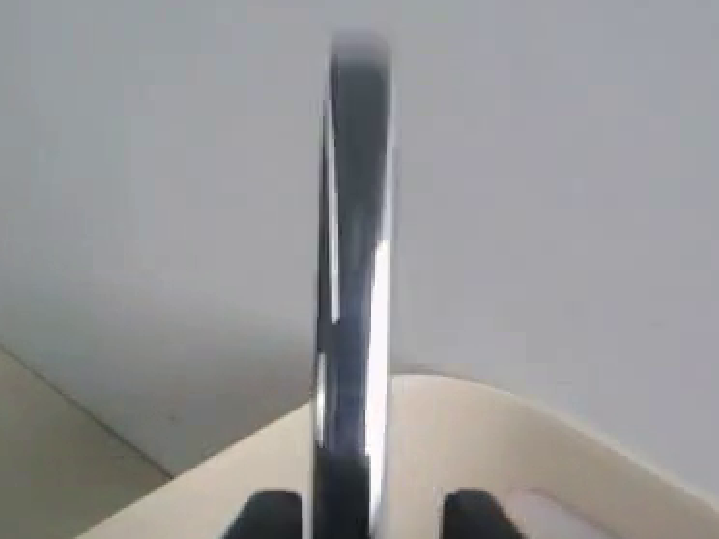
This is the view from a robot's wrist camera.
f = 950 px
What's the straight distance from the spot at column 592, row 478 over to the spot at column 201, row 255, in cm? A rough figure will do. Answer: Roughly 18 cm.
How much distance separates the camera from the cream bin seen at column 623, row 509, in cm? A rough figure will do. Answer: Roughly 28 cm.
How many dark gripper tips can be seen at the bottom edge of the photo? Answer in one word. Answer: Two
Is the spot at column 252, row 41 further back in the scene than the spot at column 201, row 255? (Y/N) Answer: N.
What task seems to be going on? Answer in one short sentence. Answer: The robot seems to be moving a long, shiny metal object into or out of a cream container.
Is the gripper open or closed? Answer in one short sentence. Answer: The gripper looks at least partly open, with its tips spread apart.
